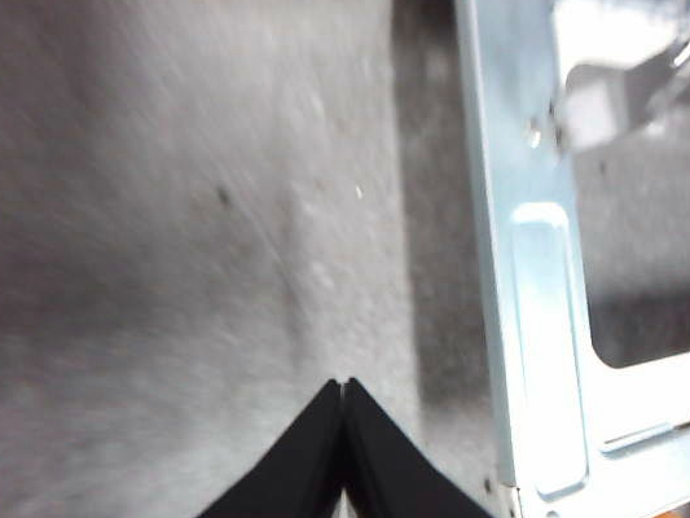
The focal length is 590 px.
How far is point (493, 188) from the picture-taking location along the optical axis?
14.4 cm

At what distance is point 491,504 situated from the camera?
188 mm

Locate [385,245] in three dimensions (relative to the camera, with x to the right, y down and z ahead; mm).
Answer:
(12, -4, 178)

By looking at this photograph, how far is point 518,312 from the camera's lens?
14.4 centimetres

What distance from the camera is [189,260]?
151mm

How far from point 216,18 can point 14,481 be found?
0.407 ft

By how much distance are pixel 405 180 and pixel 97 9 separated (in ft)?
0.316

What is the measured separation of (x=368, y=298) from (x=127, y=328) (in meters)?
0.068

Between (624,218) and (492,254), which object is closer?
(492,254)

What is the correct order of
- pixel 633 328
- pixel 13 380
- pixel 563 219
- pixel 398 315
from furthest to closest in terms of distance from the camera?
pixel 633 328, pixel 398 315, pixel 563 219, pixel 13 380

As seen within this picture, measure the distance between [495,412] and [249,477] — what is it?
7.9 centimetres

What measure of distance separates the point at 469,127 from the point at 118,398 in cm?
10.8

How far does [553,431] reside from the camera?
0.147 m

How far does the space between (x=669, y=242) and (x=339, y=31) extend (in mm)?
160

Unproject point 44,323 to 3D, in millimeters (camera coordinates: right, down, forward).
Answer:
(-69, 15, 135)

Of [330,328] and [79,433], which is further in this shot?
[330,328]

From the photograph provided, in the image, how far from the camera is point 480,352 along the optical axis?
0.192m

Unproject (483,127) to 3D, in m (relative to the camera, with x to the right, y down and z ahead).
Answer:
(0.034, -0.032, 0.144)

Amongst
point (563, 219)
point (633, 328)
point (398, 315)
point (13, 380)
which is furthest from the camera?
point (633, 328)

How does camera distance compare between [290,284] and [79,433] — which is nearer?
[79,433]

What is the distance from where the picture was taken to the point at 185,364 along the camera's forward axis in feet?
0.489

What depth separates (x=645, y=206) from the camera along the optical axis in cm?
23.4

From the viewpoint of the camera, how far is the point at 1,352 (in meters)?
0.131
